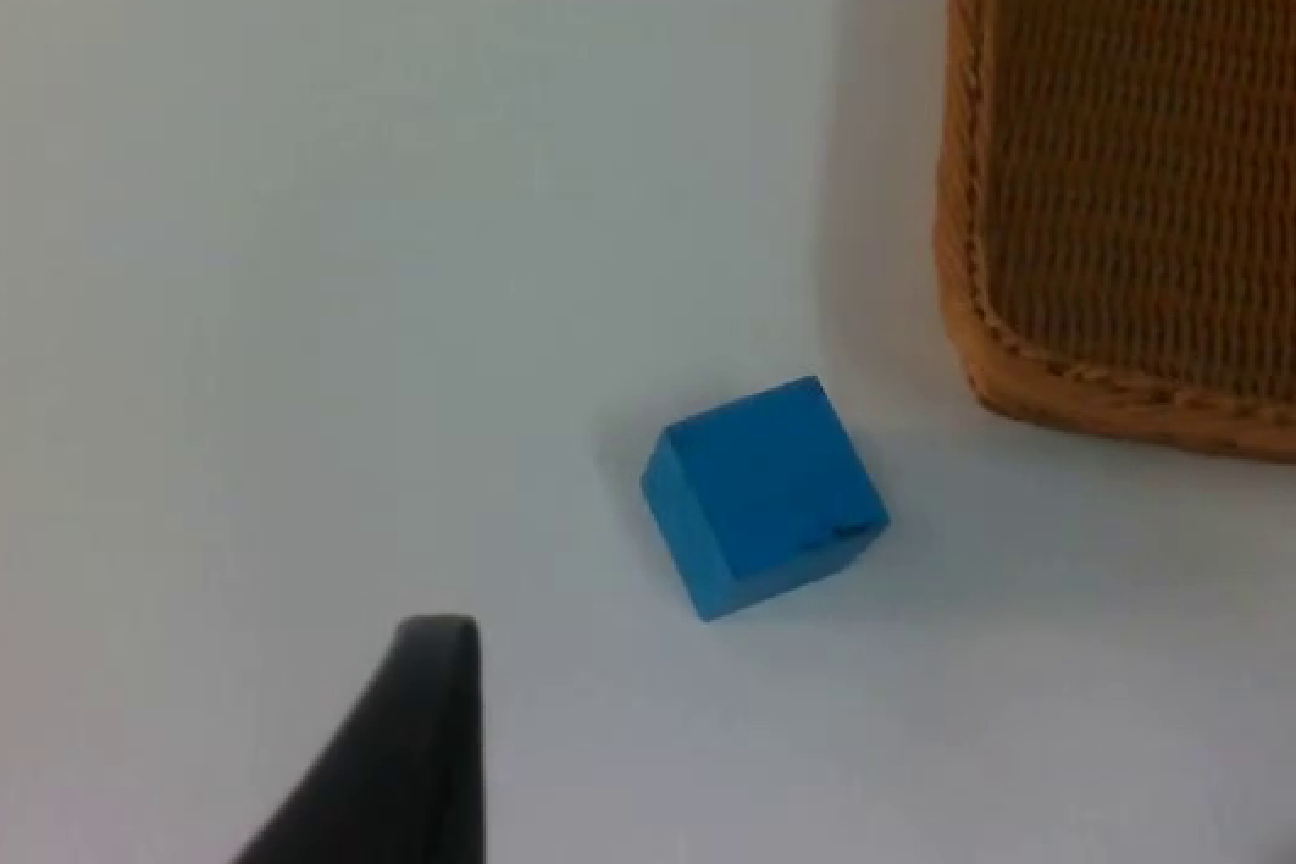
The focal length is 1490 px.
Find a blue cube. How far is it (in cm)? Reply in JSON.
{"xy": [762, 496], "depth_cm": 41.6}
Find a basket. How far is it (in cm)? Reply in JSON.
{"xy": [1114, 240], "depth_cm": 51.0}
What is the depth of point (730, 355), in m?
0.490
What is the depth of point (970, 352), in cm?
43.1
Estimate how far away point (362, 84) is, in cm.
52.6
